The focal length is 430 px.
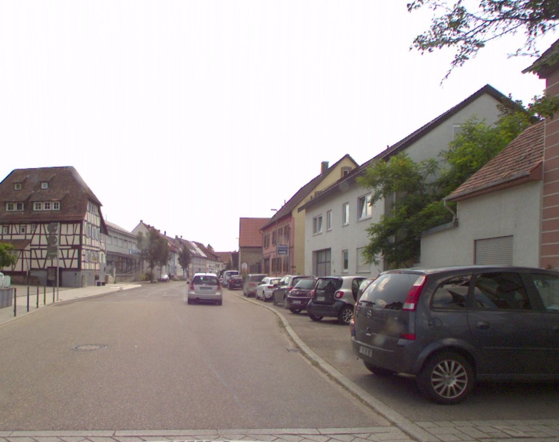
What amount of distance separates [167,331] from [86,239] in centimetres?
3384

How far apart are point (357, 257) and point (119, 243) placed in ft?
166

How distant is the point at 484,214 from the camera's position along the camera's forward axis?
52.5ft

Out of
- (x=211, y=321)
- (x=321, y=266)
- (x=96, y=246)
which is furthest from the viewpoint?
(x=96, y=246)

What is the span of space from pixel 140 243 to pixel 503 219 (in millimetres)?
59448

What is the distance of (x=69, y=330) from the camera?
10.6 meters

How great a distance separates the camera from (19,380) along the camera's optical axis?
5.40 m

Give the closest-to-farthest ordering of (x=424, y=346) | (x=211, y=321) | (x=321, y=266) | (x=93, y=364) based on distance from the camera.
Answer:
(x=424, y=346) → (x=93, y=364) → (x=211, y=321) → (x=321, y=266)

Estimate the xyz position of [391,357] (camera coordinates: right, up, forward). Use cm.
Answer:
(131, -165, 549)

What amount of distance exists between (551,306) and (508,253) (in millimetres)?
8843

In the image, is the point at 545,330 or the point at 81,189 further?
the point at 81,189

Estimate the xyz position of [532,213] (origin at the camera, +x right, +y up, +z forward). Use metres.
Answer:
(6.81, 0.09, 14.02)

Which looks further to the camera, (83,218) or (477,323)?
(83,218)

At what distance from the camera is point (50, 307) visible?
59.0ft

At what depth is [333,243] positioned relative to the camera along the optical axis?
30514 millimetres

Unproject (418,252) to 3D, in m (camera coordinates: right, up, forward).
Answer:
(5.65, -1.43, 20.08)

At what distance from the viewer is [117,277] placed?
6330cm

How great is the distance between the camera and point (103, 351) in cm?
777

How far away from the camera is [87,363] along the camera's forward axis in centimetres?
664

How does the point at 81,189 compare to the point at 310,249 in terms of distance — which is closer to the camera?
the point at 310,249

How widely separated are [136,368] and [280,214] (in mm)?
41585

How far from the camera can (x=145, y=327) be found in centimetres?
1157

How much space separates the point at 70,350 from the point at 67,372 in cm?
199
